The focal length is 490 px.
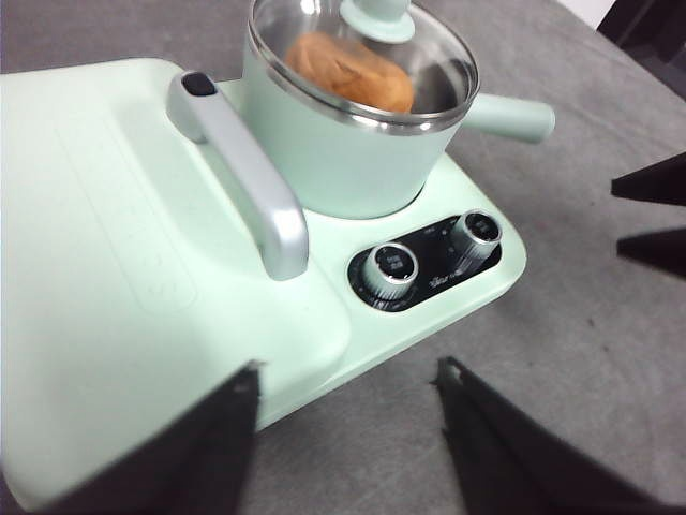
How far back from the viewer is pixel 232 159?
260 mm

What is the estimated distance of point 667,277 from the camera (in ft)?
1.612

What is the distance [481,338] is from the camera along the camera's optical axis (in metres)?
0.386

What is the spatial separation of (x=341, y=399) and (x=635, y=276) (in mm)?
333

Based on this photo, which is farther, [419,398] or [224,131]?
[419,398]

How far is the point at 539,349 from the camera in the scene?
0.395m

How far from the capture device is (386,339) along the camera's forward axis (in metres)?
0.299

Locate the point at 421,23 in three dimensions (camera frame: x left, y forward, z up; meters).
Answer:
(-0.053, 0.366, 0.176)

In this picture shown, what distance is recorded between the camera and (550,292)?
436mm

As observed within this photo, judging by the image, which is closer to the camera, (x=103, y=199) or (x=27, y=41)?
(x=103, y=199)

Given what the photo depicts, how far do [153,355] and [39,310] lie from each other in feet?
0.180

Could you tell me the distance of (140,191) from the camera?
0.898ft

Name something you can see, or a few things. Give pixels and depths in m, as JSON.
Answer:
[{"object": "potatoes", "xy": [352, 71], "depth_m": 0.315}]

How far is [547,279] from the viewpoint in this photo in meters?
0.444

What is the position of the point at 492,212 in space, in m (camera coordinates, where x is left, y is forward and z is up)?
(-0.114, 0.392, 0.036)

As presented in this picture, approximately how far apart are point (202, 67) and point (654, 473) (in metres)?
0.525

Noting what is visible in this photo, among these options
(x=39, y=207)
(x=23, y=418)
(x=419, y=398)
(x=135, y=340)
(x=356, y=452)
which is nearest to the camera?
(x=23, y=418)

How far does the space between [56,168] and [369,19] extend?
0.200 meters
